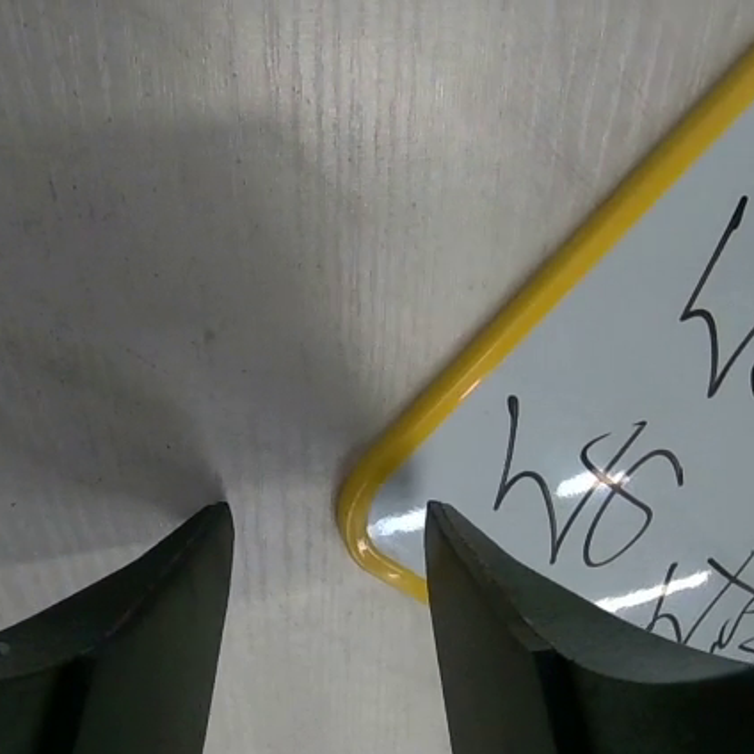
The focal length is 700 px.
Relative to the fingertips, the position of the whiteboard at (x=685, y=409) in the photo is higher.
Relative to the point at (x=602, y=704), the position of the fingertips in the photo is higher.
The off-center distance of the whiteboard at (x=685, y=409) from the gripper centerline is 3.5 inches right.
